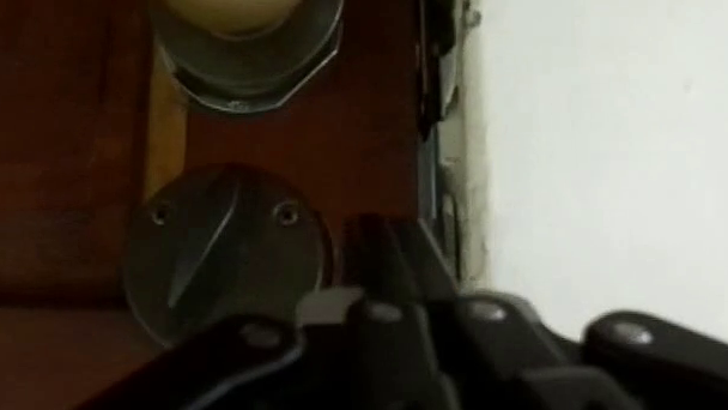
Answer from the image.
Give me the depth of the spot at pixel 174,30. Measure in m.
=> 0.272 m
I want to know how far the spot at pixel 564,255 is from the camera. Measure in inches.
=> 9.4 in
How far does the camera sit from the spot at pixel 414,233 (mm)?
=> 163 mm
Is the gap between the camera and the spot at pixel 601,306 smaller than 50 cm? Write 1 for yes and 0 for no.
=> 1
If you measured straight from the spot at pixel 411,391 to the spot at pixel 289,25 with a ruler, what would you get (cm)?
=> 18.5 cm
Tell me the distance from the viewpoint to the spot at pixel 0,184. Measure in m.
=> 0.298 m
